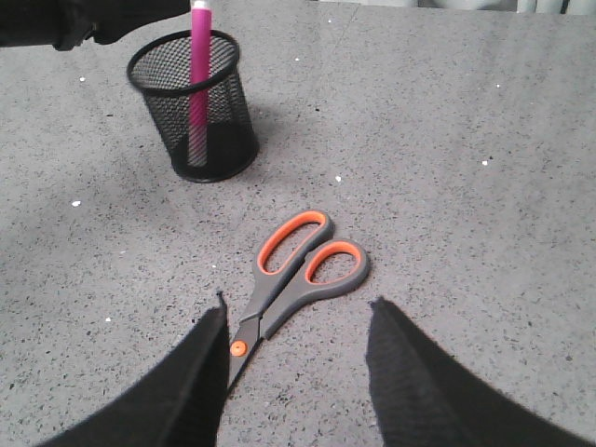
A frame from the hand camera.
measured depth of the surface at (x=458, y=21) - 53.4 cm
camera range to the surface at (x=319, y=304) - 31.1 cm
the surface at (x=14, y=255) z-depth - 37.2 cm
how much farther the surface at (x=47, y=176) is than the surface at (x=407, y=265) - 11.1 cm
the surface at (x=467, y=248) camera distance - 32.5 cm
the surface at (x=14, y=255) → the surface at (x=49, y=300) length - 6.5 cm
the surface at (x=49, y=300) depth from viewpoint - 33.8 cm
